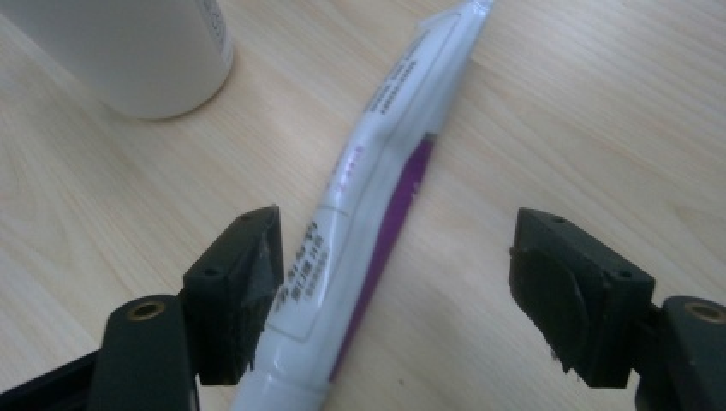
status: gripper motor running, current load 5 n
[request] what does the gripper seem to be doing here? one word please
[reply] grasping
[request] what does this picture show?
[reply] a black two-fingered gripper is over a white and purple tube on a light wood-look surface, with part of a white rounded container at the top left.
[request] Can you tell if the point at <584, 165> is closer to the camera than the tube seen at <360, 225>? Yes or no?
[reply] no
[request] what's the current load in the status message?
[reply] 5 n
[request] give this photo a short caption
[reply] gripper over a white and purple tube
